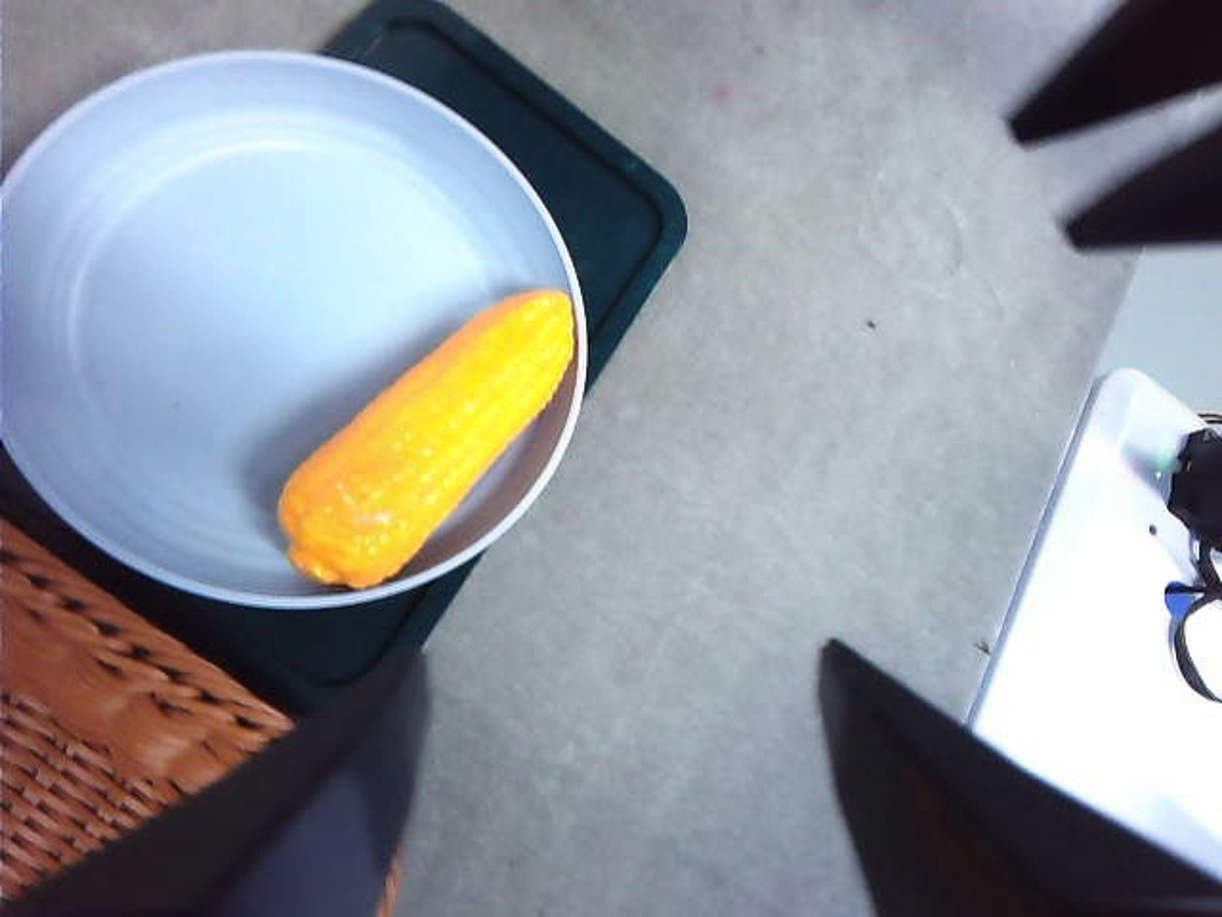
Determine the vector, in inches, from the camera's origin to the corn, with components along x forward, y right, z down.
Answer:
(11.2, -3.1, 0.3)
